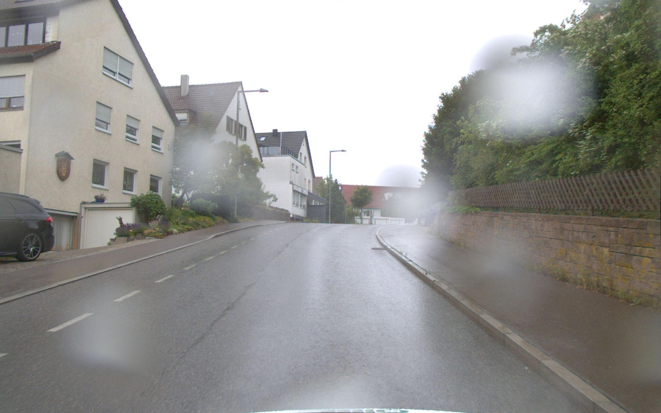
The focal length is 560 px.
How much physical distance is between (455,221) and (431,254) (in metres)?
4.41

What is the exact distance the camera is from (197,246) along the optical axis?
18.4m

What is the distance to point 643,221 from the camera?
811cm

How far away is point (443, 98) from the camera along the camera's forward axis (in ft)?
130

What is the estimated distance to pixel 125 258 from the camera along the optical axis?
14.1 meters

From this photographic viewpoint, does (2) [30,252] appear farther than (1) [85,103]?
No

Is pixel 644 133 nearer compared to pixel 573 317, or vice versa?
pixel 573 317

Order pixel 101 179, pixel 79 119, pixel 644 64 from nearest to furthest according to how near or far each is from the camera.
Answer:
pixel 644 64, pixel 79 119, pixel 101 179

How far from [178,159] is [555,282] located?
86.8 ft

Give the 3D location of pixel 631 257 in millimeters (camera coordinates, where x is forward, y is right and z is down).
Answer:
(8365, 4454, 781)

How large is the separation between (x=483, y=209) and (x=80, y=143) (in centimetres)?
1837

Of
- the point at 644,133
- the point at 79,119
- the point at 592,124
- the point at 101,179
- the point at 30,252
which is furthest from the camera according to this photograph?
the point at 101,179

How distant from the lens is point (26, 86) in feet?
74.7

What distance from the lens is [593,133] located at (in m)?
11.2

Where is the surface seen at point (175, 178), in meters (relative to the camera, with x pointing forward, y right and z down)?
(31.47, -9.11, -1.32)

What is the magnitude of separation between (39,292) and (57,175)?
16637mm

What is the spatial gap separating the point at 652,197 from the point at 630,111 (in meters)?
1.49

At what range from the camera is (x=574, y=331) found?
6.35 metres

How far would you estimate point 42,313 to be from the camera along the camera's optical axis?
7.52m

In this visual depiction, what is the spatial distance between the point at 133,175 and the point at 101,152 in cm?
321

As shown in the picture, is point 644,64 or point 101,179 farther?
point 101,179

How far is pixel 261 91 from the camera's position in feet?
116

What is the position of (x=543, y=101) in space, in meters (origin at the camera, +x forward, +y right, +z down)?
(12.79, 4.77, -2.24)
